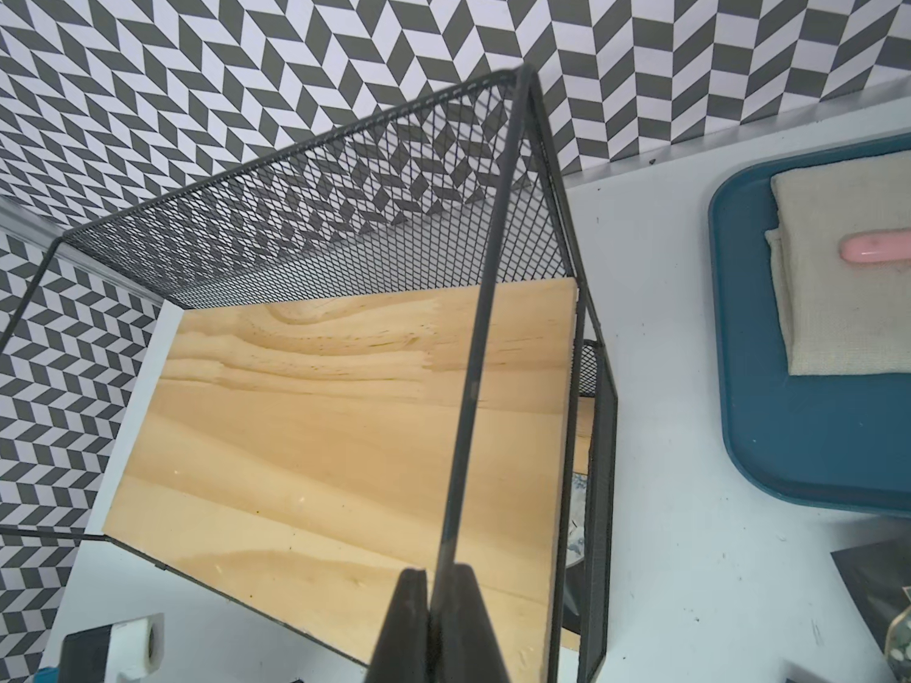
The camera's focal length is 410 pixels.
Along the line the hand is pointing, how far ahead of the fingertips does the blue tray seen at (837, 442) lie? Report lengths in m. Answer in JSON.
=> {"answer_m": 0.133}
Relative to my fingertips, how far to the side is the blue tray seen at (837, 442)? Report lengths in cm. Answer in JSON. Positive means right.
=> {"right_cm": 25.5}
